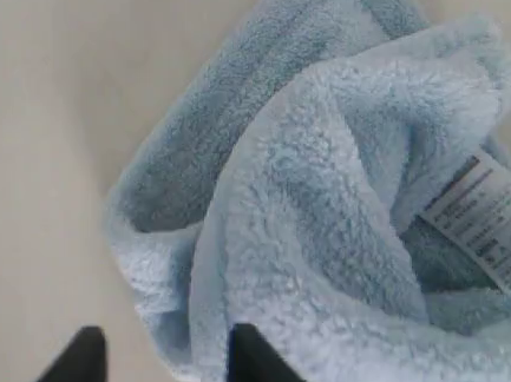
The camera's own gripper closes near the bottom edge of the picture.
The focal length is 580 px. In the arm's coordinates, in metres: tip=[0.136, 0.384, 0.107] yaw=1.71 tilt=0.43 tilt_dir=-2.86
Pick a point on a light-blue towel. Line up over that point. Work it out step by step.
Light-blue towel: at (327, 168)
Where the gripper would land: (179, 321)
Offset right in the image ≈ 0.043 m
Offset up in the image ≈ 0.050 m
Image right, in the arm's axes = (cos(yaw), sin(yaw)) = (cos(1.71), sin(1.71)) = (-0.139, 0.990)
Image up, in the arm's axes = (-sin(yaw), cos(yaw)) = (-0.990, -0.139)
Move = offset right * image right + offset up * image up = 0.043 * (-0.139, 0.990) + 0.050 * (-0.990, -0.139) = (-0.055, 0.036) m
Target = tip + move = (0.136, 0.384) + (-0.055, 0.036) = (0.081, 0.420) m
Distance to move = sqrt((-0.055)^2 + 0.036^2) = 0.066 m
Lined up before the move (within 0.02 m)? 0.066 >= 0.02, so no
